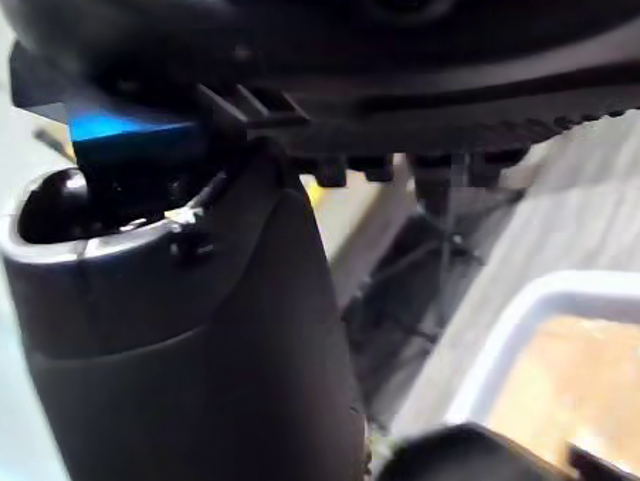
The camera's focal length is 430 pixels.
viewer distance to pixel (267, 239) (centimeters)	6.6
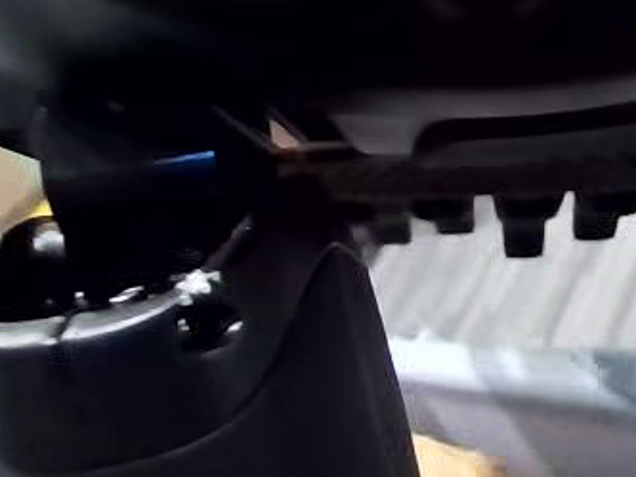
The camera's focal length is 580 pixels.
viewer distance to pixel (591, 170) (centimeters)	6.8
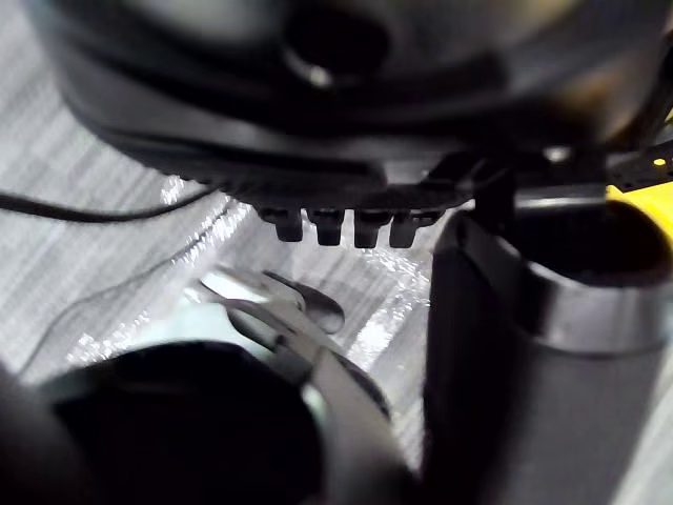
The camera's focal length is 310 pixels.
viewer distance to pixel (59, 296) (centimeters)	57.6
